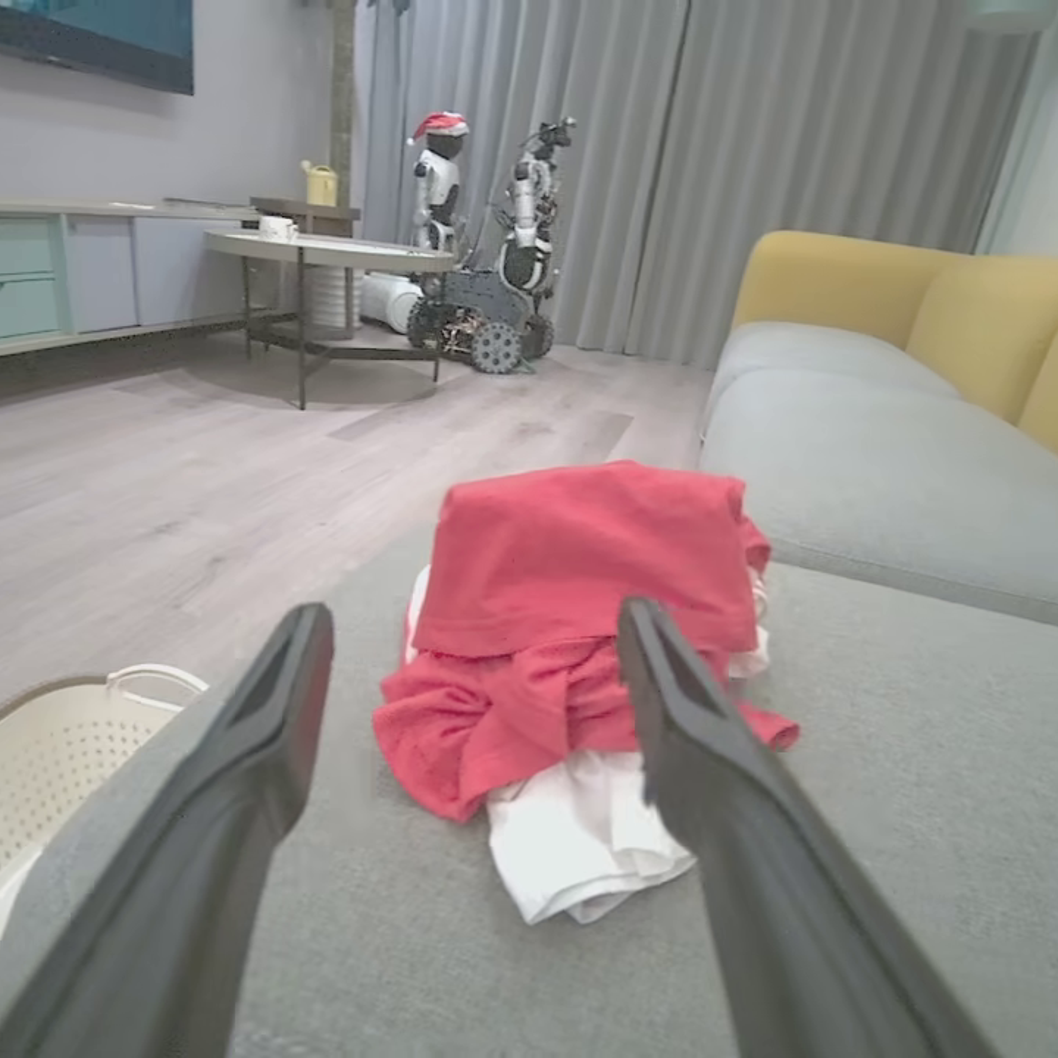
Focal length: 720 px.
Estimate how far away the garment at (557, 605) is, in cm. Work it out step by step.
Actual size ≈ 12.4 cm
Opposite edges: (505, 477), (617, 751)
Size in pixels = √((617 - 505)² + (751 - 477)²) = 296 px
Depth = focal length × actual size / size in pixels = 720 × 12.4 / 296 = 30.2 cm
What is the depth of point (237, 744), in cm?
8.0
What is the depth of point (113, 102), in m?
2.260
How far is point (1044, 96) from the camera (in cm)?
259.5
